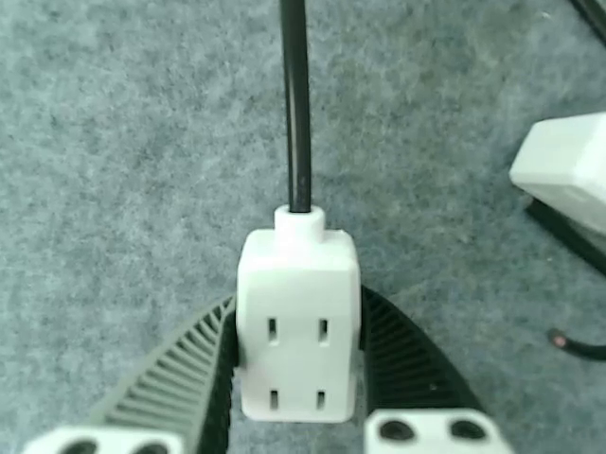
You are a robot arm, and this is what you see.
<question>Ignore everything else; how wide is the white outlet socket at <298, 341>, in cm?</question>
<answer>3.0 centimeters</answer>
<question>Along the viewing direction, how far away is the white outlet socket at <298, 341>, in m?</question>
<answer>0.104 meters</answer>
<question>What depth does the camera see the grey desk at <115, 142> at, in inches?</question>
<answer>5.2 inches</answer>
